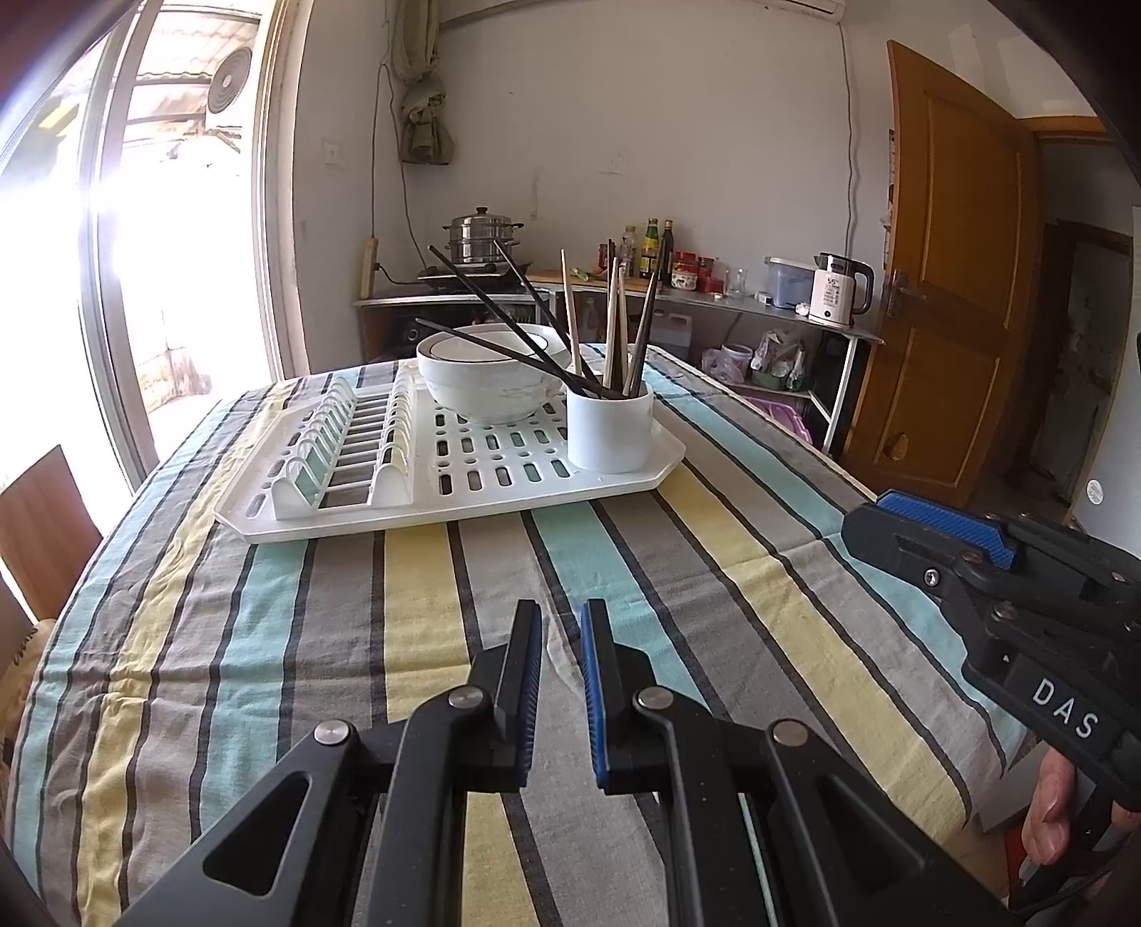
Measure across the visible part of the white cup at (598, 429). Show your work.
Real span: about 6.4 cm
Edge pixels: (567, 430), (651, 428)
Apparent span = sqrt((651 - 567)^2 + (430 - 428)^2) = 84 px
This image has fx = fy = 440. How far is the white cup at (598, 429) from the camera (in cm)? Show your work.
Depth = focal length * real span / apparent span = 440 * 6.4 / 84 = 33.5 cm
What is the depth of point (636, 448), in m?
0.333
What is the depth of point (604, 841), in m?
0.132
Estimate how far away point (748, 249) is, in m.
1.412
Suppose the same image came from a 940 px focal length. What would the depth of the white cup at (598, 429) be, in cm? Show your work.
Depth = focal length * real span / apparent span = 940 * 6.4 / 84 = 71.6 cm
